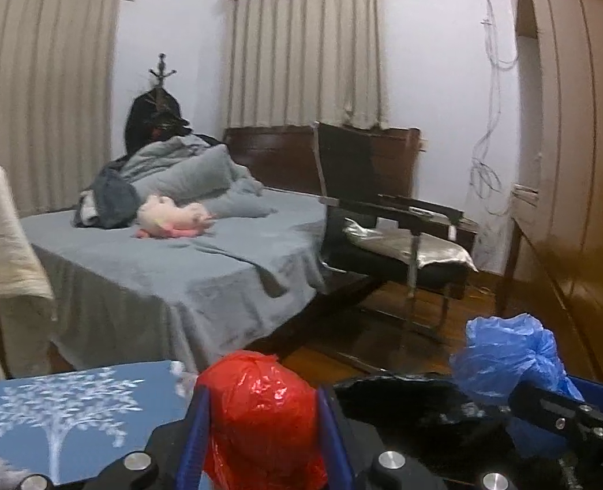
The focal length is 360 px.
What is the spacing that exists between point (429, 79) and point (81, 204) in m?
2.38

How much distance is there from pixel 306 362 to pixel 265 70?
250.4cm

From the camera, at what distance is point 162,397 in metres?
0.35

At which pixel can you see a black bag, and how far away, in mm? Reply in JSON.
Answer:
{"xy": [408, 400], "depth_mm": 375}

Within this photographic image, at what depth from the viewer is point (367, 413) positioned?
37.8 centimetres

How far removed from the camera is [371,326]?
1.64 m

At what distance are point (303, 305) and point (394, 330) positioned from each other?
0.55m

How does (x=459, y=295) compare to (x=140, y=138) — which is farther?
(x=140, y=138)

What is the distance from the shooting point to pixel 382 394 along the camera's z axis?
14.90 inches

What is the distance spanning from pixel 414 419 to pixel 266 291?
811 millimetres

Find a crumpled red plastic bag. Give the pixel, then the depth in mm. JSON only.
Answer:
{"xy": [261, 429], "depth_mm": 101}

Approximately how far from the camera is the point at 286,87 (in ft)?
9.04

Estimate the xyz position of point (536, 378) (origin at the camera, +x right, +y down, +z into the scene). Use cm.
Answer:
(12.3, 6.1, 14.2)

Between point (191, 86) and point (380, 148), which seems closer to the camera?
point (380, 148)

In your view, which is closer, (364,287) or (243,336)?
(243,336)

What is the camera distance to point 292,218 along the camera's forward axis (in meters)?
1.72

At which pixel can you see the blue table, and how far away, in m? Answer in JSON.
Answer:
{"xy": [62, 412], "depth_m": 0.293}

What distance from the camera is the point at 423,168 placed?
95.38 inches

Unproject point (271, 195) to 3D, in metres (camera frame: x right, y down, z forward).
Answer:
(-0.206, -0.352, 2.476)

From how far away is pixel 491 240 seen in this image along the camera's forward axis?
2.23 meters

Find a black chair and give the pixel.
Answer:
[390,233]

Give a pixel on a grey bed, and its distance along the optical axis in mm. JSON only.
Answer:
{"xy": [177, 256], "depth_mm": 1004}
